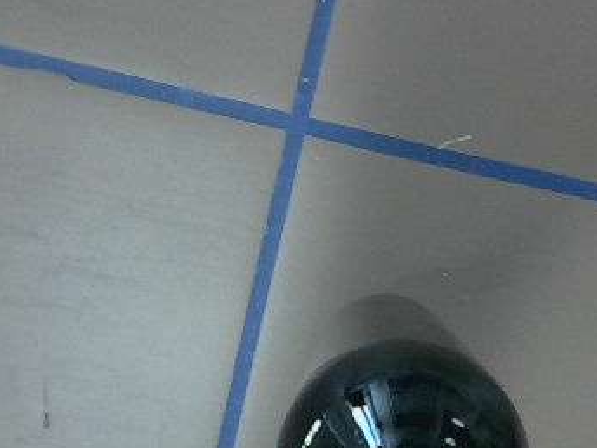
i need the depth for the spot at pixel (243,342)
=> 45.4 centimeters
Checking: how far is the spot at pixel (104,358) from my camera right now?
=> 45.9 centimeters
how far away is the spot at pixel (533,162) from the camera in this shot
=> 43.8 centimeters
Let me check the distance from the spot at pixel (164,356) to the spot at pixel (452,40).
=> 23.6 centimeters
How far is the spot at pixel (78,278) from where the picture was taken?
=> 45.6 centimeters
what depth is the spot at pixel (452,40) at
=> 43.5 centimeters
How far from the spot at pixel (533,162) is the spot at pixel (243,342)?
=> 19.0 centimeters
